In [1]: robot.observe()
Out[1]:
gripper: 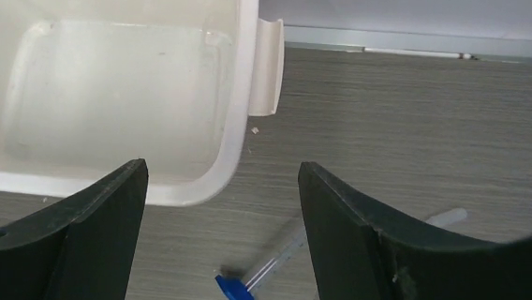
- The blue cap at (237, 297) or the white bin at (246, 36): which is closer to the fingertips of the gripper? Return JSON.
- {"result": "white bin"}
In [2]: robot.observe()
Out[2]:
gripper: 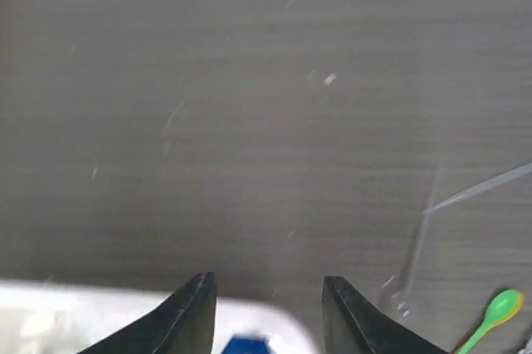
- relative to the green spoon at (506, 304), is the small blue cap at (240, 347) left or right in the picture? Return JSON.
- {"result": "left"}
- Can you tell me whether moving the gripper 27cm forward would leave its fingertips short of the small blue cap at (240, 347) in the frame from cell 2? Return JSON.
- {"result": false}
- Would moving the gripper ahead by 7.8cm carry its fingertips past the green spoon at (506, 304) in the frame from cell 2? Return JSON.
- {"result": false}
